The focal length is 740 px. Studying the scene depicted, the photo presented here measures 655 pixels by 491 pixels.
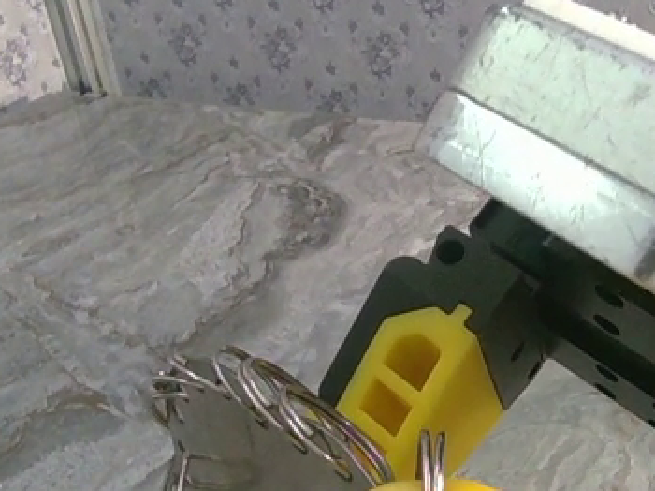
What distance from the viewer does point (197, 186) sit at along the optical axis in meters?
0.602

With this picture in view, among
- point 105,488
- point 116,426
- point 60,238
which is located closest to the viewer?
point 105,488

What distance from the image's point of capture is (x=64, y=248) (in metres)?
0.538

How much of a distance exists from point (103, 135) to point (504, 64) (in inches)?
26.00

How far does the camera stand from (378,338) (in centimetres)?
15.4

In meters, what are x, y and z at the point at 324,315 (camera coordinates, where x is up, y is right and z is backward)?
(-0.042, -0.001, -0.439)

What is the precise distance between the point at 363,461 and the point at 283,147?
1.827ft

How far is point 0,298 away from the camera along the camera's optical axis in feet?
1.605

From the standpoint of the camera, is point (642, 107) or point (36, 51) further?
point (36, 51)

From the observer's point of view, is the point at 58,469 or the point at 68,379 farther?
the point at 68,379

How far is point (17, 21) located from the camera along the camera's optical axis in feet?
2.682

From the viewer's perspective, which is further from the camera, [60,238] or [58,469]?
[60,238]

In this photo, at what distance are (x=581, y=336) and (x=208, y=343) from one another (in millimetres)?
291

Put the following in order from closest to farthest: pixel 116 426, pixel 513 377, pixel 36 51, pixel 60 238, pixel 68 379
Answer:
pixel 513 377
pixel 116 426
pixel 68 379
pixel 60 238
pixel 36 51

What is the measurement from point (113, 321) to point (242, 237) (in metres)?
0.111

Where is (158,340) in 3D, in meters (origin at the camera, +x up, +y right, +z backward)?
(-0.054, -0.096, -0.437)

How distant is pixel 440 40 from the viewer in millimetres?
711

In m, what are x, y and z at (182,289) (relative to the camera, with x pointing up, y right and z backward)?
(-0.028, -0.090, -0.478)

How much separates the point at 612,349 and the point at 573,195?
0.298 feet

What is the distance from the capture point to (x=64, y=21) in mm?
856

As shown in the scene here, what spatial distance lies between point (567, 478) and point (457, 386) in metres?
0.201

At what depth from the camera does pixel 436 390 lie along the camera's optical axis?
5.70 inches

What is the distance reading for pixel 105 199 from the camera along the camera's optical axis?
1.956 feet
